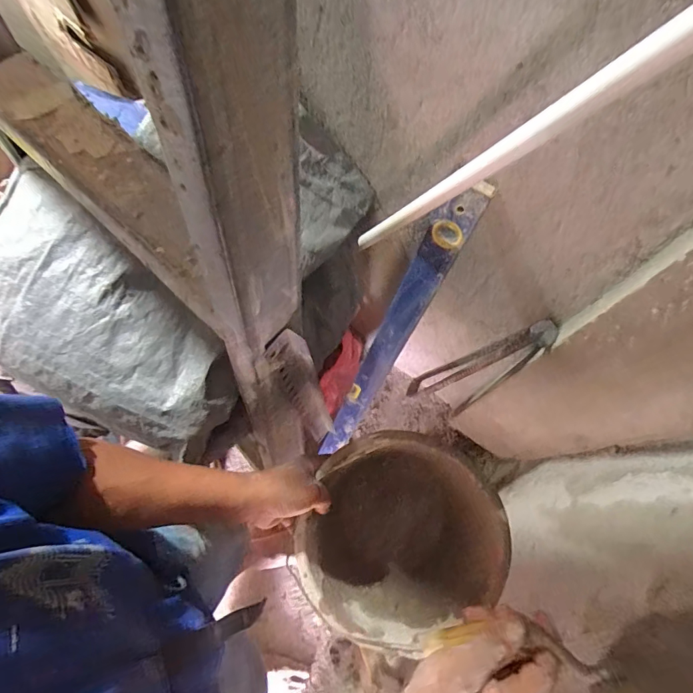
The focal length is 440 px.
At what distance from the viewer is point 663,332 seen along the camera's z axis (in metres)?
0.45

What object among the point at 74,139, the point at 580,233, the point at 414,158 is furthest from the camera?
the point at 414,158

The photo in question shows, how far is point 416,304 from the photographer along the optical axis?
2.185ft

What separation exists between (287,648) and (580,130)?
1287 millimetres

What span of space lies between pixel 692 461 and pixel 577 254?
0.916 ft

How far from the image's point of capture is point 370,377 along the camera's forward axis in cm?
84.4

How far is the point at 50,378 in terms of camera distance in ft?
1.58

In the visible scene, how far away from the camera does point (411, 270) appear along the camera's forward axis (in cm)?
61.7

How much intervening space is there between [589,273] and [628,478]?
1.020 ft

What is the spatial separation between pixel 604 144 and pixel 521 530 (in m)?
0.70

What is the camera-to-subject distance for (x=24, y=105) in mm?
449

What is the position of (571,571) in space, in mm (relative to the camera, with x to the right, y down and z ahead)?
(308, 308, 610)

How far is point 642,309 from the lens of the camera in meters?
0.44

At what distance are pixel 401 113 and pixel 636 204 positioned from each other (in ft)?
0.87

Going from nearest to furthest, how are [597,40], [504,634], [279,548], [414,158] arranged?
[597,40] < [504,634] < [414,158] < [279,548]

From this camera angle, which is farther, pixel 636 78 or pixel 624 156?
pixel 624 156

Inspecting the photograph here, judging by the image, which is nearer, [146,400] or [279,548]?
[146,400]

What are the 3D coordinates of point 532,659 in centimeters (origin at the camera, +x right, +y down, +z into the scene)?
(14.5, 24.4, 34.7)

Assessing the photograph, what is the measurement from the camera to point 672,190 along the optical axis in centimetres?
37.7

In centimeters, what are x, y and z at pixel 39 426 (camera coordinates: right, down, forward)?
(-26.3, 6.8, 38.1)

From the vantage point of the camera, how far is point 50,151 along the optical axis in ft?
1.42

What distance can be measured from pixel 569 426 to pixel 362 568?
450 mm

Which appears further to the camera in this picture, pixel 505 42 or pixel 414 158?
pixel 414 158
